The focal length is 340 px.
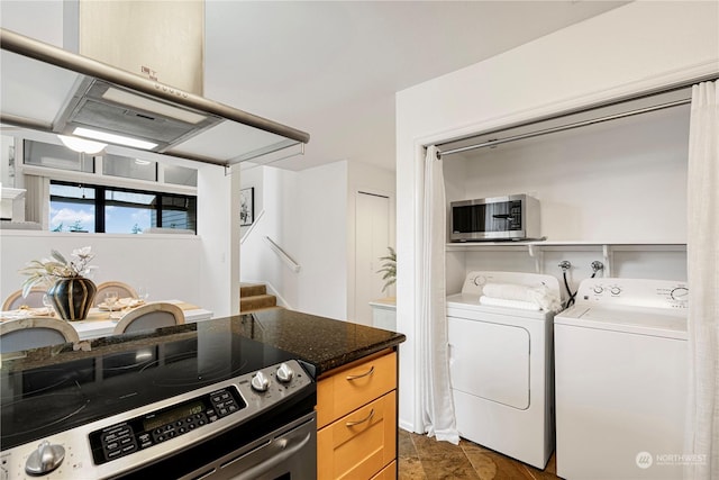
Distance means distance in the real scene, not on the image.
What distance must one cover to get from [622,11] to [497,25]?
1.85ft

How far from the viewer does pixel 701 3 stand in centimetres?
142

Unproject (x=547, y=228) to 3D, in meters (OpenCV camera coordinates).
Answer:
(1.51, -0.09, 2.70)

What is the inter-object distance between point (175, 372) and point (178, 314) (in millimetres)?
1337

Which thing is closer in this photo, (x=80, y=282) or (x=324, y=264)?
(x=80, y=282)

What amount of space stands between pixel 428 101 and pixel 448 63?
0.93 ft

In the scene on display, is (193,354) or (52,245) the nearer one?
(193,354)

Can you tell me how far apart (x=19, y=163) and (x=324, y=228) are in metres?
4.48

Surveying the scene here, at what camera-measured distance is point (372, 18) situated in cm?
168

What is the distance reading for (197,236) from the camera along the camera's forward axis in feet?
15.9

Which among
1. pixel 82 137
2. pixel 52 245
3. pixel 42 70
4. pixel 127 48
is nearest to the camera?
pixel 42 70

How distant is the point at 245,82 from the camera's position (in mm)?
2355

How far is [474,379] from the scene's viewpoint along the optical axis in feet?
7.29

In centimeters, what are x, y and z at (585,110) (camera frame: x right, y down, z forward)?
(120, -69, 179)

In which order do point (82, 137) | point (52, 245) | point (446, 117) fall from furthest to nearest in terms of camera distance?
point (52, 245), point (446, 117), point (82, 137)

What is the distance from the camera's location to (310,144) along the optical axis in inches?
148

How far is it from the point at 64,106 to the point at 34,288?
2539 millimetres

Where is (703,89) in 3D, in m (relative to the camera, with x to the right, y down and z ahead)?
(1.48, -0.65, 1.44)

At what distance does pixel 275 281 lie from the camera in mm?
5516

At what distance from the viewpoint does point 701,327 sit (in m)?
1.43

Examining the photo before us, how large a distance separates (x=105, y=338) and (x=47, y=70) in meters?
1.01

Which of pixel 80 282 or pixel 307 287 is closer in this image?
pixel 80 282

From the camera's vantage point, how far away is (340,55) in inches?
78.7
